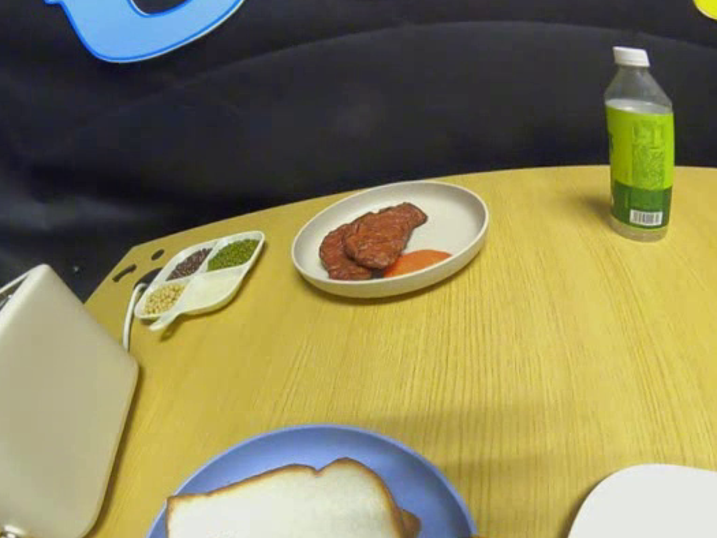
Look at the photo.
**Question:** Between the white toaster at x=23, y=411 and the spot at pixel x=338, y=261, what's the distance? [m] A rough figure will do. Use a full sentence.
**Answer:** The distance separating the white toaster at x=23, y=411 and the spot at pixel x=338, y=261 is roughly 0.32 meters.

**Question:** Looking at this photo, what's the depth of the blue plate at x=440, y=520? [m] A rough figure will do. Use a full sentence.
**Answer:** From where the picture was taken, the blue plate at x=440, y=520 is about 0.19 meters away.

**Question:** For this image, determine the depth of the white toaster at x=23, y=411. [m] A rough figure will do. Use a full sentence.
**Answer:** Seen from the camera, the white toaster at x=23, y=411 lies at a depth of 0.23 meters.

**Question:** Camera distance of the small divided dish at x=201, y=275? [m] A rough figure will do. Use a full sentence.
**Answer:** The distance from the camera to the small divided dish at x=201, y=275 is 0.51 meters.

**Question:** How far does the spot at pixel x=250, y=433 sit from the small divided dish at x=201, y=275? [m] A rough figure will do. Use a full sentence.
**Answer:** Measured point to point, the small divided dish at x=201, y=275 and the spot at pixel x=250, y=433 are 0.27 meters apart.

